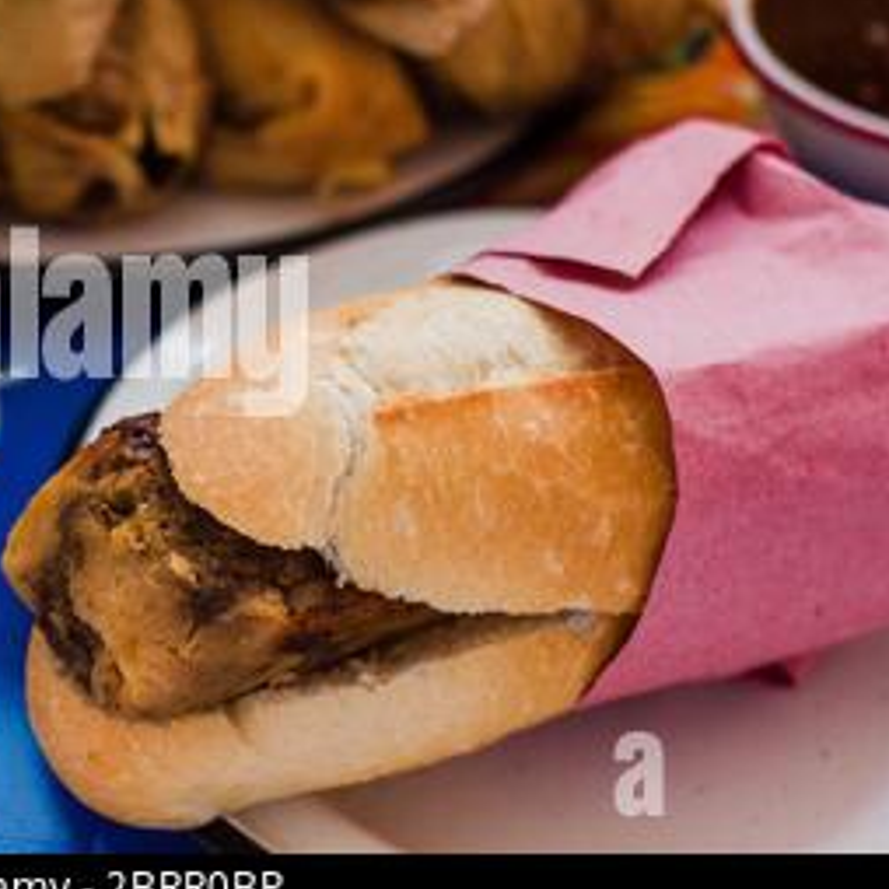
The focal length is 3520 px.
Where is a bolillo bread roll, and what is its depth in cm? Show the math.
Pixel: (397, 519)
Opposite edges: (33, 708), (663, 407)
Size in pixels = sqrt((663 - 33)^2 + (708 - 407)^2) = 698 px
Physical size ≈ 10.4 cm
Distance = focal length * physical size / size in pixels = 3520 * 10.4 / 698 = 52.4 cm
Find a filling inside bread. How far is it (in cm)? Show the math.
Pixel: (183, 593)
Opposite edges: (36, 547), (439, 624)
Size in pixels = sqrt((439 - 36)^2 + (624 - 547)^2) = 410 px
Physical size ≈ 6.1 cm
Distance = focal length * physical size / size in pixels = 3520 * 6.1 / 410 = 52.4 cm
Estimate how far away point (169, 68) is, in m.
0.652
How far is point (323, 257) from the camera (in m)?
0.633
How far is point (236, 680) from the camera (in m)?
0.522
